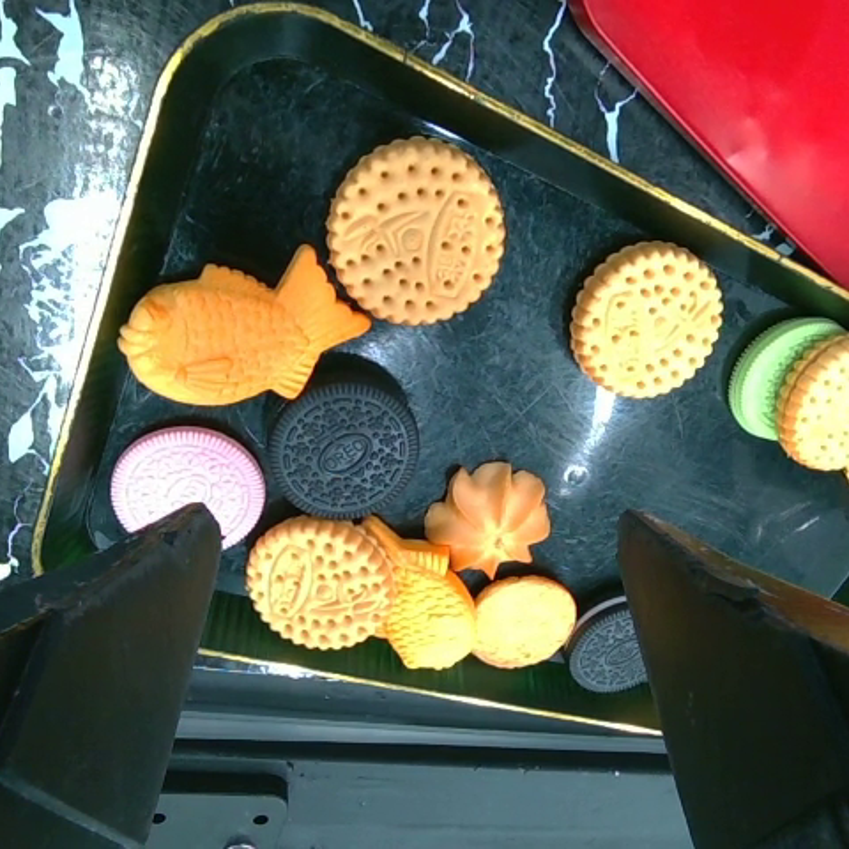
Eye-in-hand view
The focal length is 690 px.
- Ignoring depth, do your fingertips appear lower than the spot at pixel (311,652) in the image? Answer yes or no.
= no
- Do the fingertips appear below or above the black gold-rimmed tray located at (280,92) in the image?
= below
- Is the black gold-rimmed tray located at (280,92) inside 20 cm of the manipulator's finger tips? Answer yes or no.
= yes
